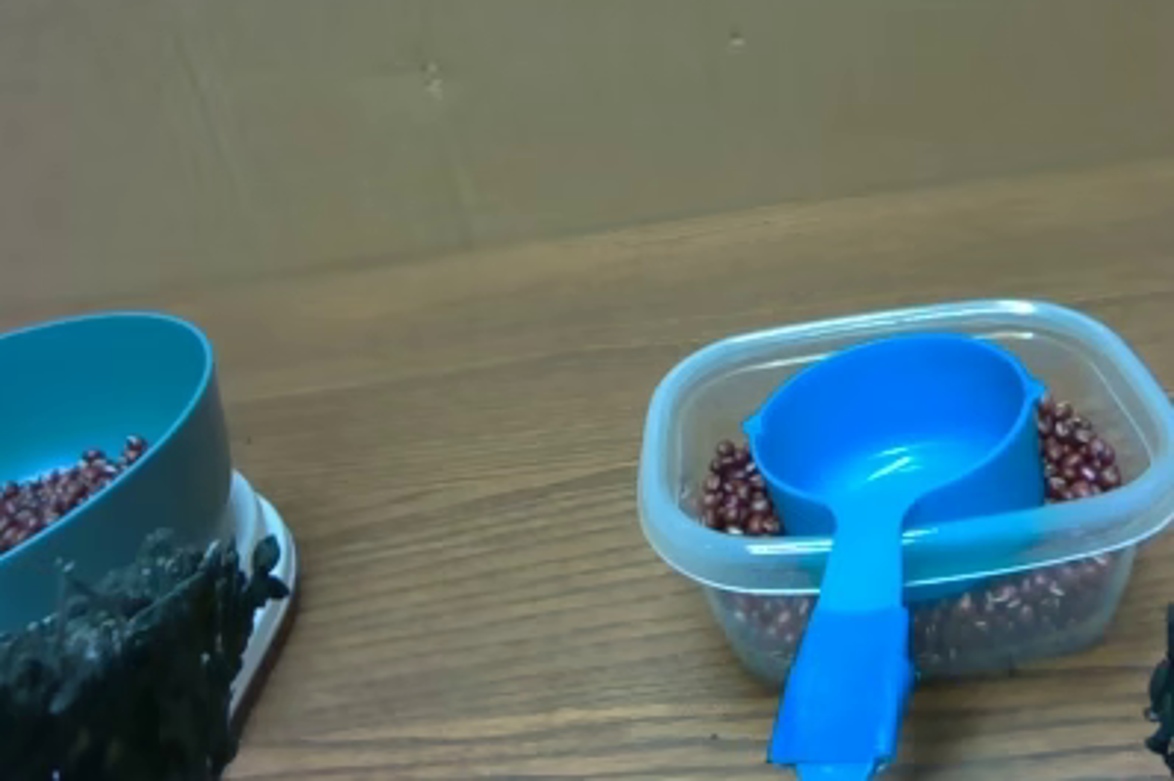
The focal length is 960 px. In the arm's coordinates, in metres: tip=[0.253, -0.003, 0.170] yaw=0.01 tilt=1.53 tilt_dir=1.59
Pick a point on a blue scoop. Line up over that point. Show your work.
Blue scoop: pixel (892, 434)
Where the gripper would land: below the image
Gap right in the image ≈ 0.040 m
Gap up in the image ≈ 0.203 m
Image right, in the arm's axes = (cos(yaw), sin(yaw)) = (cos(0.01), sin(0.01)) = (1.000, 0.010)
Image up, in the arm's axes = (-sin(yaw), cos(yaw)) = (-0.010, 1.000)
Move = gap right × image right + gap up × image up = 0.040 × (1.000, 0.010) + 0.203 × (-0.010, 1.000) = (0.038, 0.203) m
New position = tip + move = (0.253, -0.003) + (0.038, 0.203) = (0.291, 0.200) m
Length of the move = √(0.038² + 0.203²) = 0.207 m
Already lined up (within 0.02 m)? 0.207 ≥ 0.02, so no
